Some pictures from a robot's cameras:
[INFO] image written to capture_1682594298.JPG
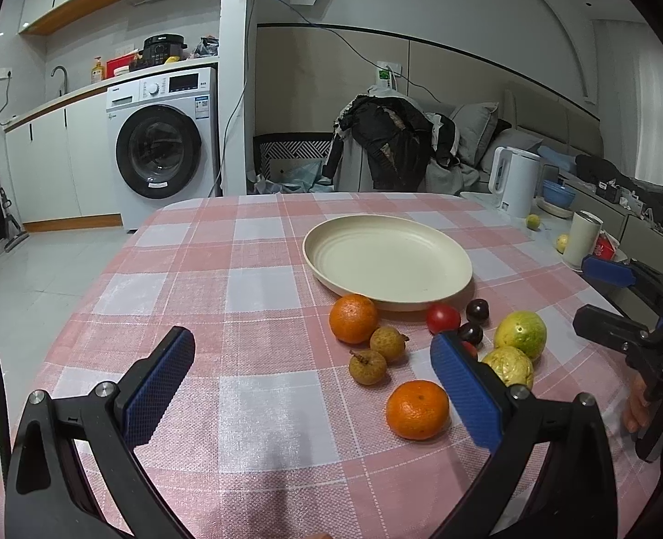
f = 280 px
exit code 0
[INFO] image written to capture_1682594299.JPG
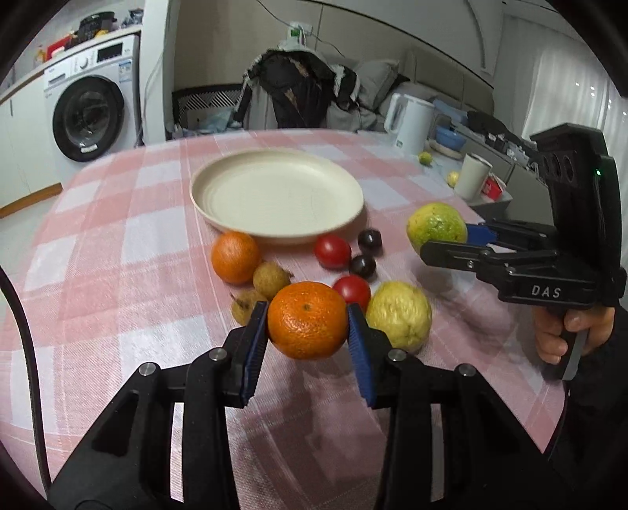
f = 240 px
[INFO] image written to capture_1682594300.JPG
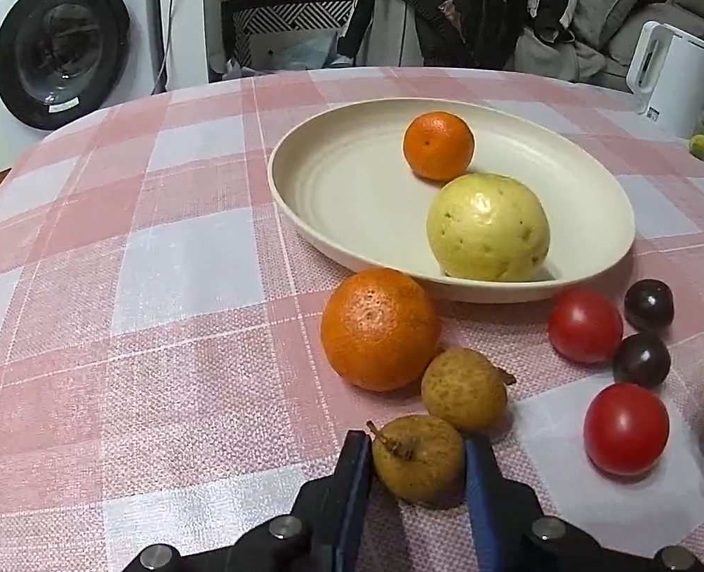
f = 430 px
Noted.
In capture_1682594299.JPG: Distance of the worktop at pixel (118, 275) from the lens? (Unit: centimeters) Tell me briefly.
17.1 cm.

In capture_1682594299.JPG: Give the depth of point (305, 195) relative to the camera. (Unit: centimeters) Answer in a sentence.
The depth is 29.7 cm.

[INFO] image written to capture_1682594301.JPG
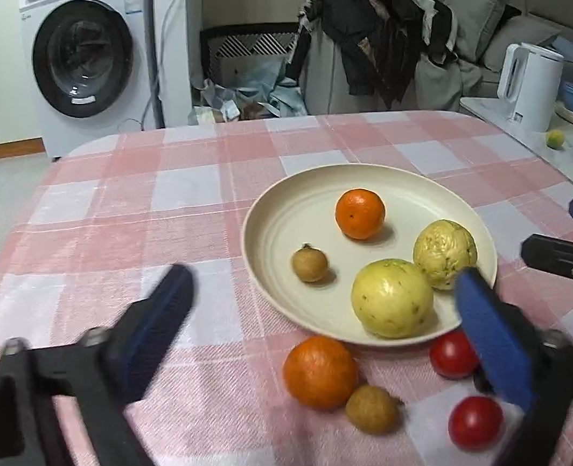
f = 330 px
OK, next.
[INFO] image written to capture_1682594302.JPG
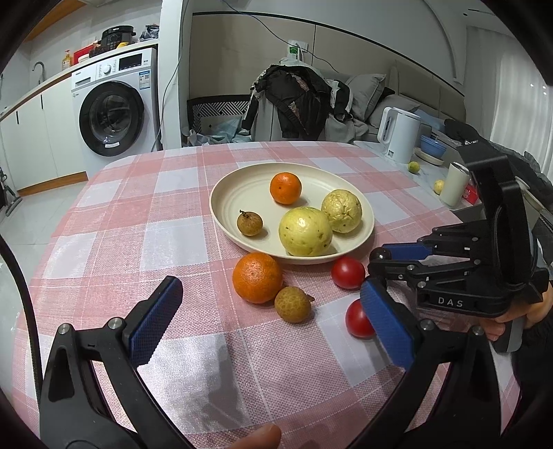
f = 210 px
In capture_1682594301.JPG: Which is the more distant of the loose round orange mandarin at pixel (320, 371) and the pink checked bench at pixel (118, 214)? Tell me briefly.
The pink checked bench, by depth.

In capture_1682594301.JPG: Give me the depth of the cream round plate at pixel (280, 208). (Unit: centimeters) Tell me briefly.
Close to 29.5 cm.

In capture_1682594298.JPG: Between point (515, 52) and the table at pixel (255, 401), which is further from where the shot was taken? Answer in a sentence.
I'd go with point (515, 52).

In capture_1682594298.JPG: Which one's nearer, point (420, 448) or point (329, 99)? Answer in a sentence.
The closer one is point (420, 448).

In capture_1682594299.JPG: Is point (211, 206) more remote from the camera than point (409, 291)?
yes

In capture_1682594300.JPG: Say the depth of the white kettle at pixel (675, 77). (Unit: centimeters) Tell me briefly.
Close to 60.5 cm.

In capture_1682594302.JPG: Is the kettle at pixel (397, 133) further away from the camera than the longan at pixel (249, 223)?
yes

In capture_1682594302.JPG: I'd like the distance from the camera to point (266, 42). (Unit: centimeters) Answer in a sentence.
I'd estimate 134.9 cm.

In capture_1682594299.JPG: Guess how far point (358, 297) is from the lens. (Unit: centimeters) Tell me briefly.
Close to 16.8 cm.

